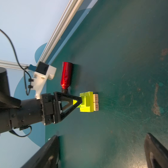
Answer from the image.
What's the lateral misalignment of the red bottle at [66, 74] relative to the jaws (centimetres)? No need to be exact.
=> left by 15 cm
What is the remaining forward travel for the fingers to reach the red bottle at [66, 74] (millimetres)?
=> around 369 mm
